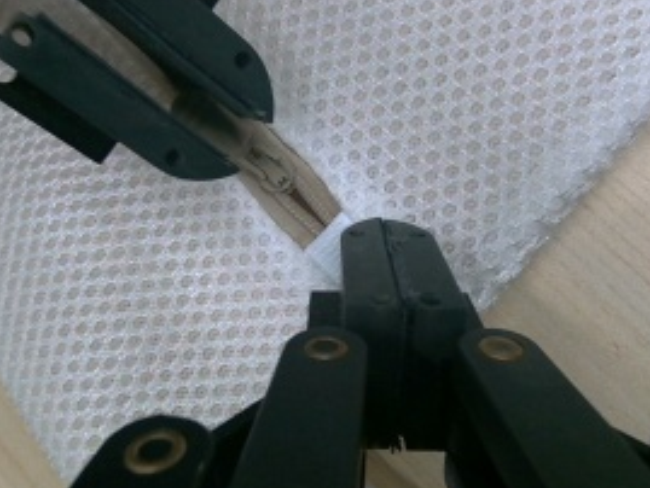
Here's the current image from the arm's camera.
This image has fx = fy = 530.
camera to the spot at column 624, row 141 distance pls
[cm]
About 10.1 cm.
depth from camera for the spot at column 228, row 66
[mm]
I'd say 86 mm.
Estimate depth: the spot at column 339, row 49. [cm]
Looks like 11.3 cm.
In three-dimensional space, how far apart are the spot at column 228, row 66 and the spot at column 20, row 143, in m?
The distance is about 0.072 m.
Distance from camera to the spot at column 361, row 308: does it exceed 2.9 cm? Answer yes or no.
Yes.
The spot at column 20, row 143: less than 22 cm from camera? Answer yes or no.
Yes.
